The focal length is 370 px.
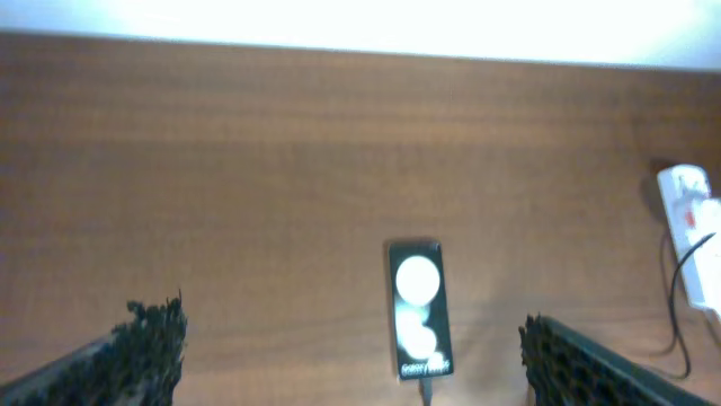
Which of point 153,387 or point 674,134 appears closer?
point 153,387

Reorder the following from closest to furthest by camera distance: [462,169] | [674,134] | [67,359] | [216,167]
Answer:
[67,359], [216,167], [462,169], [674,134]

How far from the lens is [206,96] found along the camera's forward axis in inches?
18.97

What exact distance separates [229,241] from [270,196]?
0.245ft

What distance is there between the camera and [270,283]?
1.439 feet

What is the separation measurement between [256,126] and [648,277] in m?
0.596

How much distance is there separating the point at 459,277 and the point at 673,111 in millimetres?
491

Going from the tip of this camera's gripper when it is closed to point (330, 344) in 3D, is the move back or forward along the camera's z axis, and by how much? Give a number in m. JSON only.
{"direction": "forward", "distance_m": 0.338}

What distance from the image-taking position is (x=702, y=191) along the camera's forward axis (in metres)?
0.548

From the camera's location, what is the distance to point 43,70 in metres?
0.455

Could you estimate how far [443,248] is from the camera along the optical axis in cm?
48.5

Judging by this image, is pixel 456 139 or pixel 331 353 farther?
pixel 456 139

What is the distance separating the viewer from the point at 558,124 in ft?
1.854

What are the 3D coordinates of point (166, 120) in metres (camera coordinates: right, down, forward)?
(-0.249, -0.107, 0.465)

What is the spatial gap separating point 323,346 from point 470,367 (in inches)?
7.27

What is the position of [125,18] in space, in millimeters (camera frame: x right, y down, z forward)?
(-297, -233, 456)

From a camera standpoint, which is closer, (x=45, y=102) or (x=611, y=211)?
(x=45, y=102)

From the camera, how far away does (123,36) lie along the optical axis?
48.2 centimetres

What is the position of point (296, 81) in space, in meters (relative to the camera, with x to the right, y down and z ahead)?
(-0.089, -0.170, 0.508)

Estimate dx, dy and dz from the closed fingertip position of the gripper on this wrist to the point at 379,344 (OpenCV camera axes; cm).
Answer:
(2.3, 13.7, 34.7)

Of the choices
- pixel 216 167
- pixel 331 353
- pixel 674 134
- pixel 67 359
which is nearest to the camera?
pixel 67 359

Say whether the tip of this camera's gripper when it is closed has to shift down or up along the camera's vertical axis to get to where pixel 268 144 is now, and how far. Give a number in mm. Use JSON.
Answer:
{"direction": "up", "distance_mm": 111}

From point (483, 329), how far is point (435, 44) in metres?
0.408

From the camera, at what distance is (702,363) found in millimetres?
508

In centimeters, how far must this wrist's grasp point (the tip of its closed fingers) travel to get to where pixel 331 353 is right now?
36.7

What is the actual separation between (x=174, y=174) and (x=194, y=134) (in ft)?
0.187

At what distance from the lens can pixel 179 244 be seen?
0.432 metres
